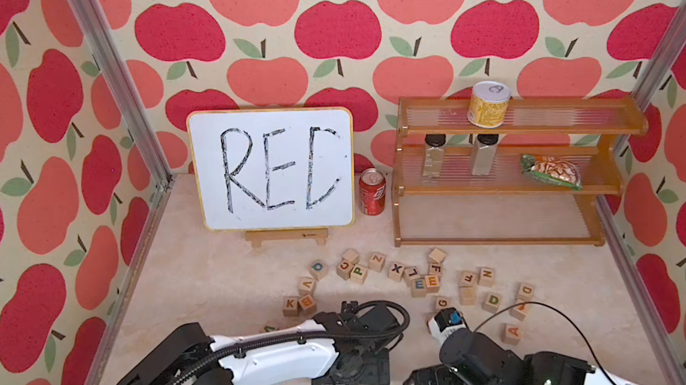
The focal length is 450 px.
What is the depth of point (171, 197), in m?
1.20
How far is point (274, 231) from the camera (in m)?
1.04
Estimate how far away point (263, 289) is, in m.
1.02
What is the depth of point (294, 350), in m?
0.55
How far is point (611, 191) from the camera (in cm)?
98.4
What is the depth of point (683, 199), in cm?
94.3
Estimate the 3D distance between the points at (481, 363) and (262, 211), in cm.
63.2
